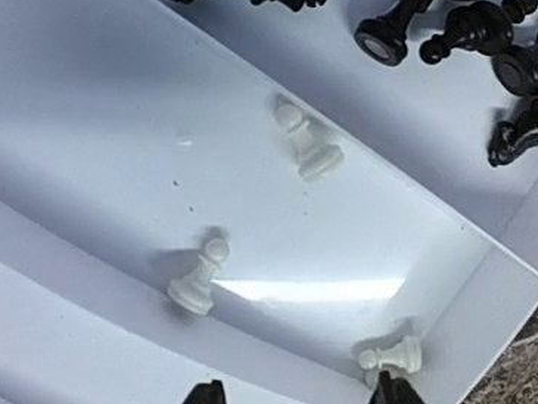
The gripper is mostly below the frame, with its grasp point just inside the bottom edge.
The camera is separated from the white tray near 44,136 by 142 mm.
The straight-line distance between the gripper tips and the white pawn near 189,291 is 70 mm.
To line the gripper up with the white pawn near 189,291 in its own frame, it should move 35 mm left and 21 mm down.
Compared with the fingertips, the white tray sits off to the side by 77 mm left.
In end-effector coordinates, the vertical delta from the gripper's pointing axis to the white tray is 29 mm up.
